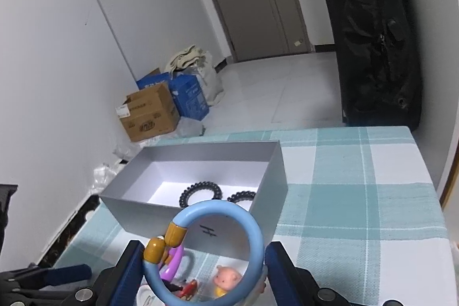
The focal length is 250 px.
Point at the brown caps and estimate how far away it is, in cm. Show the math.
Location: (159, 243)
Edges: (145, 260), (181, 227)
Span in the image = √((181 − 145)² + (260 − 227)²) = 49 px
True span ≈ 2.3 cm
Depth = focal length × true span / span in the image = 250 × 2.3 / 49 = 11.7 cm
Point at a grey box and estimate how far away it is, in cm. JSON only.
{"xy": [264, 180], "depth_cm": 18.9}
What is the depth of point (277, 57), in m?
2.148
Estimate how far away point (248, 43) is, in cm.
222.7
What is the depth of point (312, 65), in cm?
173.9
